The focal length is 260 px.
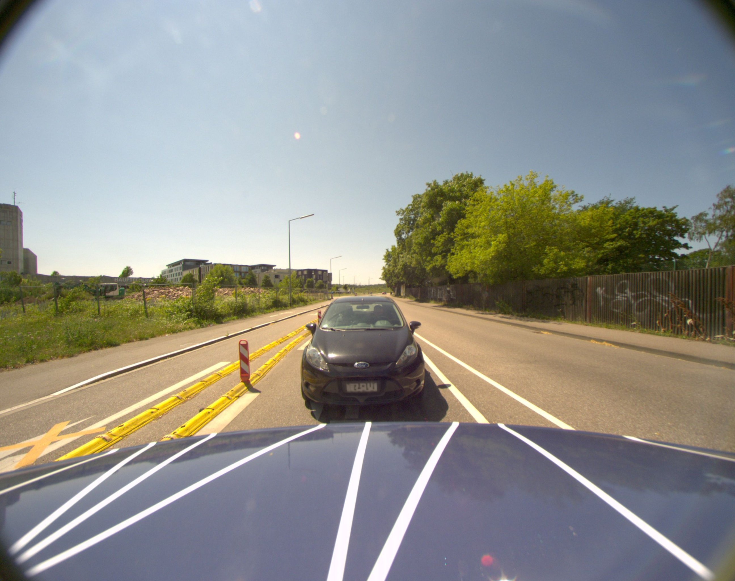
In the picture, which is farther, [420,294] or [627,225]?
[627,225]

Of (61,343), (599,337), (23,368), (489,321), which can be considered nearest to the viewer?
(23,368)

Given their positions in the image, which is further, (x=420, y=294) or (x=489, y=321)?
(x=420, y=294)

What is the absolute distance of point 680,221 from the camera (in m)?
42.4

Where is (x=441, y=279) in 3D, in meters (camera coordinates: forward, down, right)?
(29.52, -1.55, 8.34)

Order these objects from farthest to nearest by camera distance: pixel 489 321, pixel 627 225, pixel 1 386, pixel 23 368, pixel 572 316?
pixel 627 225
pixel 489 321
pixel 572 316
pixel 23 368
pixel 1 386

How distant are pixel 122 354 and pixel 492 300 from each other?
19052 mm

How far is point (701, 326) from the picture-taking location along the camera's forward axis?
7428mm

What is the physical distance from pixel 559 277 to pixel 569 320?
255 cm

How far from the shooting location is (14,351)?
631 centimetres

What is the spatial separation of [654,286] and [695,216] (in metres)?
68.2

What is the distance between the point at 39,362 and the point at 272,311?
13750 mm

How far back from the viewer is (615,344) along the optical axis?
7.67 m

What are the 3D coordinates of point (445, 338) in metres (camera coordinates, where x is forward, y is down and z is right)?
(9.16, 1.58, 2.72)

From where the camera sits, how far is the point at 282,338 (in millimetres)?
9666

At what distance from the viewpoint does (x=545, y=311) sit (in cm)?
1331

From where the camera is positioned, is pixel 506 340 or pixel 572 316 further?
pixel 572 316

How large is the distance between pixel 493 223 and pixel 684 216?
53.1 metres

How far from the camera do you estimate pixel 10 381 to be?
5065 millimetres

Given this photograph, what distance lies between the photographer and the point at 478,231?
51.3 ft

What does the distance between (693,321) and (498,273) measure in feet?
26.1

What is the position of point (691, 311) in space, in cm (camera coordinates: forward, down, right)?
(766, 53, 956)

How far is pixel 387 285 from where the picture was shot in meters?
69.6
